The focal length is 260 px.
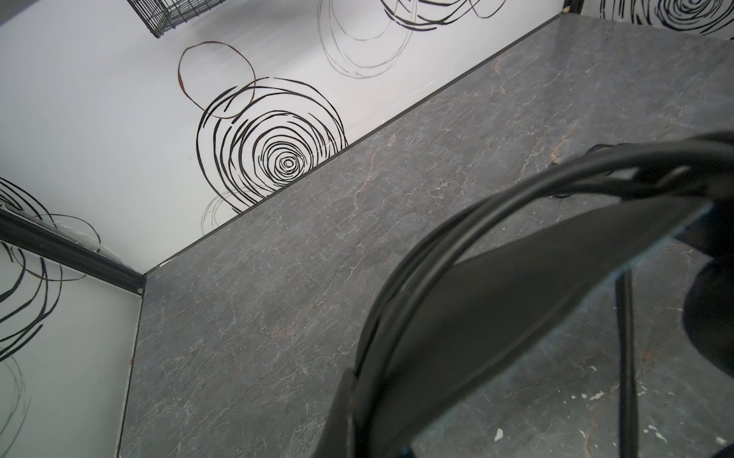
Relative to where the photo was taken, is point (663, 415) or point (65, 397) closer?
point (663, 415)

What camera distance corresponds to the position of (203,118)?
478mm

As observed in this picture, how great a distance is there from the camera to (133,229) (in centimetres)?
54.8

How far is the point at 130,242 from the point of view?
56.2 centimetres

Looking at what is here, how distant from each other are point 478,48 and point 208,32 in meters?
0.557

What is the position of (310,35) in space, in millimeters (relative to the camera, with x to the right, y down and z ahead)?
(-97, -335, 464)

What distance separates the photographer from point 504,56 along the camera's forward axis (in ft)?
1.884

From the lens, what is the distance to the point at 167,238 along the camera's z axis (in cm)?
58.9

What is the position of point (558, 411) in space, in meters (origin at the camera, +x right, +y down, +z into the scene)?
(0.188, 0.162, 0.247)

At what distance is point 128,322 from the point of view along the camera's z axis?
53.7cm

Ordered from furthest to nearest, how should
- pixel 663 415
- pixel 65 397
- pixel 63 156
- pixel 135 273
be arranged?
pixel 135 273 → pixel 63 156 → pixel 65 397 → pixel 663 415

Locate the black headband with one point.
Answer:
(437, 245)

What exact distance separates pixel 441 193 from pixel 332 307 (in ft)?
0.810

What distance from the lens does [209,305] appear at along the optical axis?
46.2 centimetres

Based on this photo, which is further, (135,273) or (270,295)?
(135,273)

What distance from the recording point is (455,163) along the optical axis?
454 millimetres

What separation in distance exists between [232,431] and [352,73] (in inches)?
23.75

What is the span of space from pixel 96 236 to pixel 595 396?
0.839m
